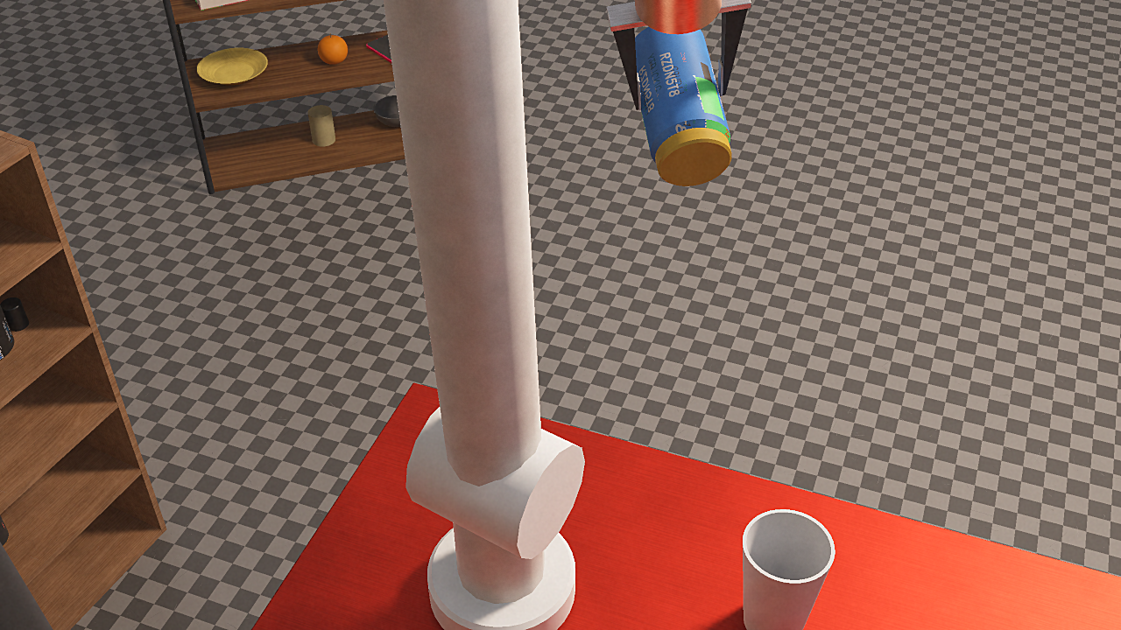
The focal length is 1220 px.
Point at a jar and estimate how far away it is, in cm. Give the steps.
Position in the image: (681, 108)
Opposite edges: (642, 112), (719, 95)
Apparent size = √((719 - 642)² + (112 - 95)²) = 79 px
Actual size ≈ 6.4 cm
Distance from the camera = focal length × actual size / apparent size = 1220 × 6.4 / 79 = 98.8 cm
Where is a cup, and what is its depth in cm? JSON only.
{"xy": [784, 557], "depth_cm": 105.0}
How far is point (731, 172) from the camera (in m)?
2.759
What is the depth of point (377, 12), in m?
3.314
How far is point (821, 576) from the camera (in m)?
0.971
